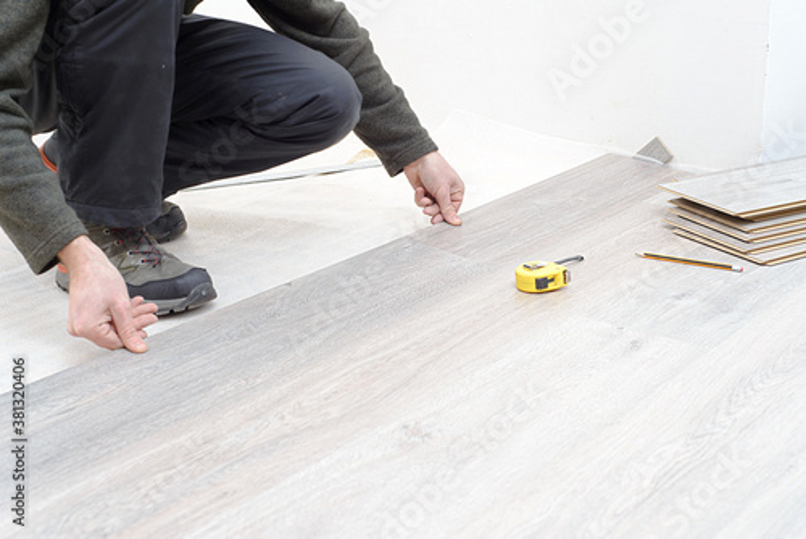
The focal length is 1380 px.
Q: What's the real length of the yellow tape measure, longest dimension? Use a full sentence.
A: The length of the yellow tape measure is about 0.11 metres.
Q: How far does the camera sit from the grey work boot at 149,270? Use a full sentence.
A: From where the picture was taken, the grey work boot at 149,270 is about 2.20 metres away.
